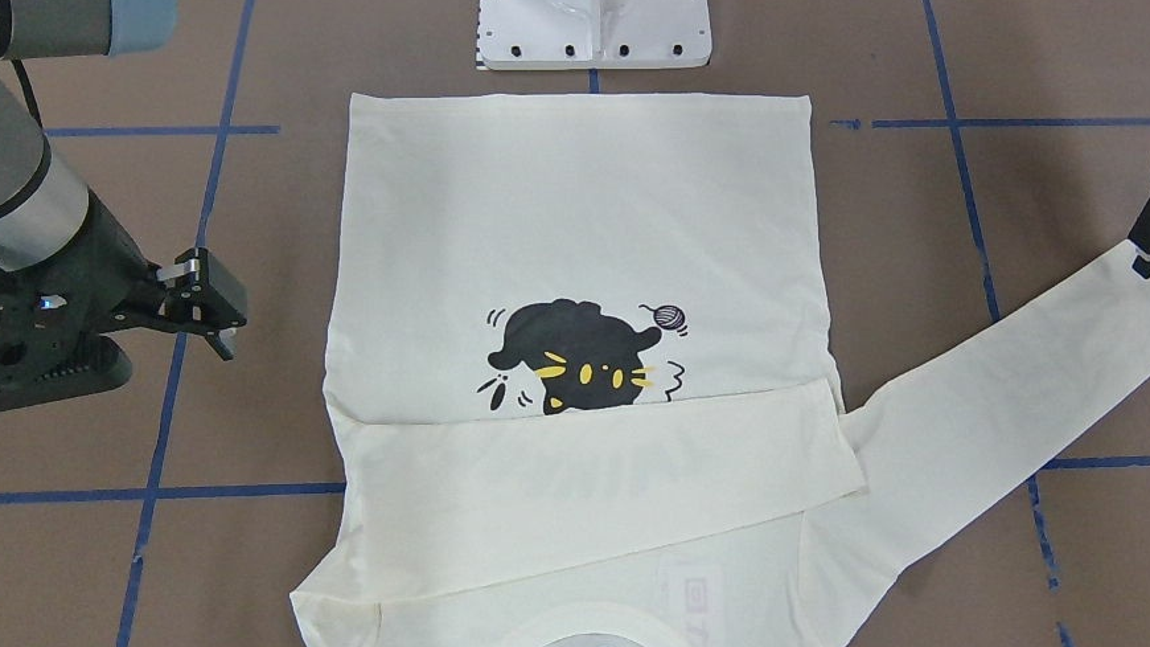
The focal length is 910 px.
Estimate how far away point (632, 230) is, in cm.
94.2
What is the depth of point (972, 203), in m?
0.980
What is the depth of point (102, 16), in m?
0.527
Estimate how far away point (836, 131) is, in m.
1.012
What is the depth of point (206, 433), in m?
0.839
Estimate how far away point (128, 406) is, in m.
0.844
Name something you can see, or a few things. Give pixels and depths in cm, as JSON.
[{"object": "cream long-sleeve cat shirt", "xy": [596, 437], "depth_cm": 84.1}]
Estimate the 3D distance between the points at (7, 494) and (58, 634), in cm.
14.5
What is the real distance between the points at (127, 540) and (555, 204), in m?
0.503
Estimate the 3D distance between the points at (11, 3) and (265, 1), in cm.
62.5
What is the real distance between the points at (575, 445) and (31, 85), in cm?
73.6
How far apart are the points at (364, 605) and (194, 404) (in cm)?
25.8
